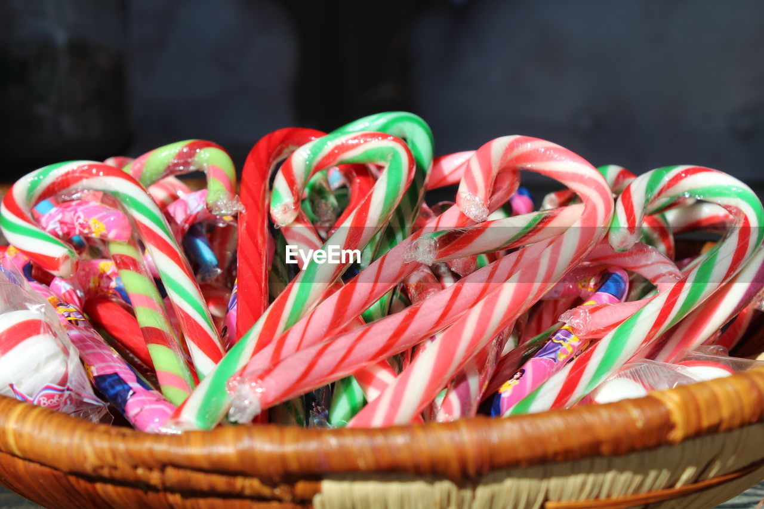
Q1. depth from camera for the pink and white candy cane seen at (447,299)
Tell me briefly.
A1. About 262 millimetres from the camera.

